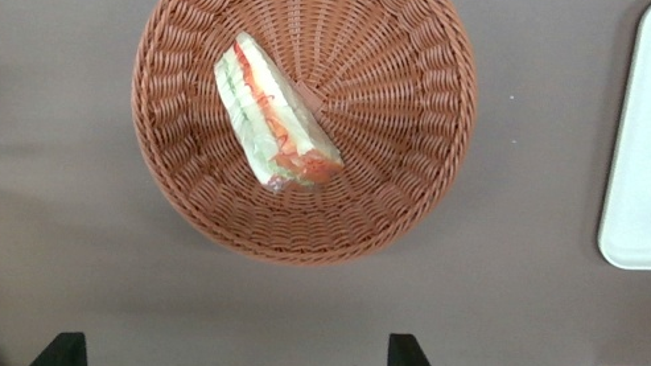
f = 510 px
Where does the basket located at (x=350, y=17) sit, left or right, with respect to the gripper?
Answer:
right
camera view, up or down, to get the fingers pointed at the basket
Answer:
up
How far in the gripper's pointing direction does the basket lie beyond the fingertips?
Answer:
roughly 31.8 cm
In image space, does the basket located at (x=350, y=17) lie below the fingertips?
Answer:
no
